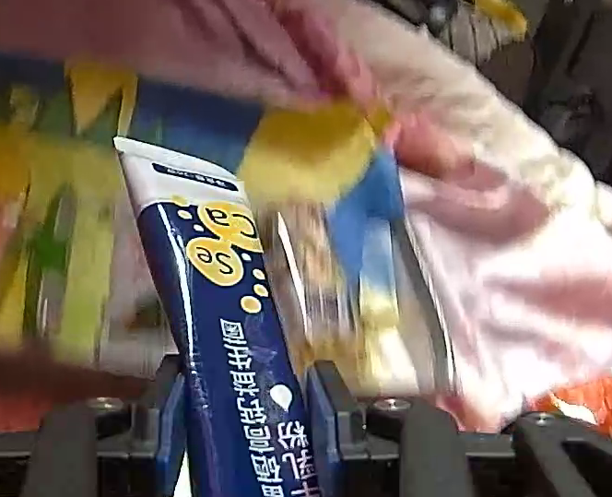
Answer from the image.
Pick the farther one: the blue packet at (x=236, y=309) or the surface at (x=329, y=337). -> The surface at (x=329, y=337)
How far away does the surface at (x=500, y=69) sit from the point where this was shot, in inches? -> 27.3 inches
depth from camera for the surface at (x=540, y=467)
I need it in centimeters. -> 8.3 centimeters
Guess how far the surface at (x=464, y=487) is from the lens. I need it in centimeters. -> 8.0 centimeters
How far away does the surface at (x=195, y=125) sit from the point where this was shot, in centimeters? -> 47.6 centimeters
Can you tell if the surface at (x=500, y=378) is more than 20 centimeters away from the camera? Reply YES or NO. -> YES
